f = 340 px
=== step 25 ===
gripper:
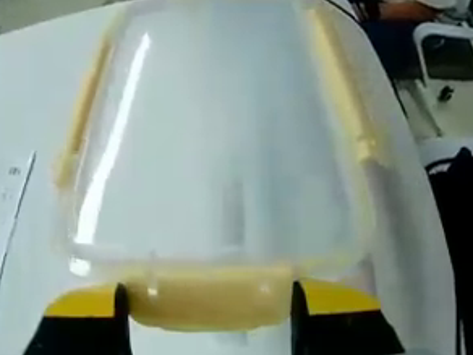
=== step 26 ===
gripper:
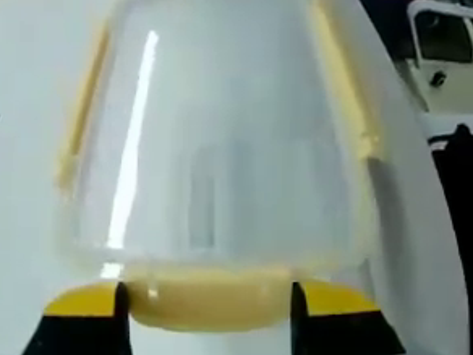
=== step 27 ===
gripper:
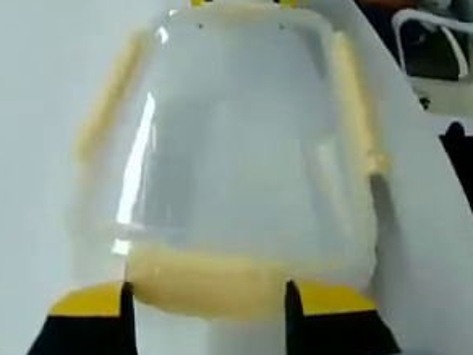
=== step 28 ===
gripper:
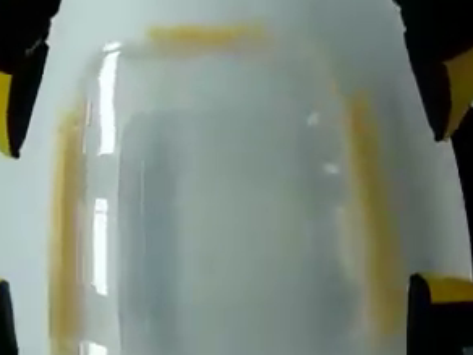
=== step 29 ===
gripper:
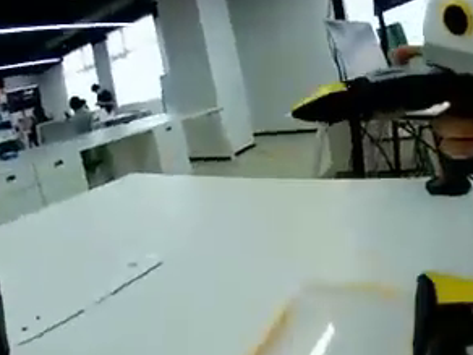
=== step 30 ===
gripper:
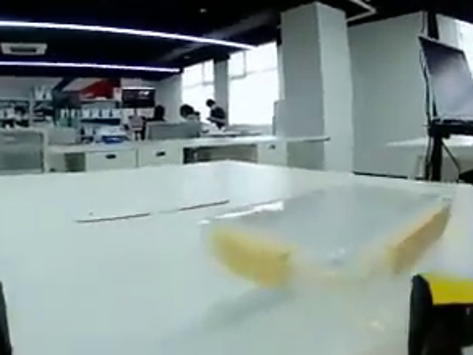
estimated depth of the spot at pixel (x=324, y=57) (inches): 168.4
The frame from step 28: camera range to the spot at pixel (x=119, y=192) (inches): 8.6
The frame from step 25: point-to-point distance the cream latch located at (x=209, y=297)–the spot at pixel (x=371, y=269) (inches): 11.3
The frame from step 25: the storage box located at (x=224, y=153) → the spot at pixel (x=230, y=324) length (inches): 3.6
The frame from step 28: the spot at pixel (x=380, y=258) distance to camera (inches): 8.6
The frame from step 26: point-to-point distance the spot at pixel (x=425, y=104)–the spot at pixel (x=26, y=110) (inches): 50.7
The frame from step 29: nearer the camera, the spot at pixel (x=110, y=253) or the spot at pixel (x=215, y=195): spot at pixel (x=110, y=253)
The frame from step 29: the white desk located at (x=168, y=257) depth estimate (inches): 23.7
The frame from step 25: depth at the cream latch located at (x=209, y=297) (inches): 4.5
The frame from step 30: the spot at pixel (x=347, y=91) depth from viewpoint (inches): 180.1
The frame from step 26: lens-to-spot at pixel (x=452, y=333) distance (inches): 9.6
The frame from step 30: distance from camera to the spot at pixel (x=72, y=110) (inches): 203.5
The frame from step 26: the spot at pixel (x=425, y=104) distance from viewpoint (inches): 45.7
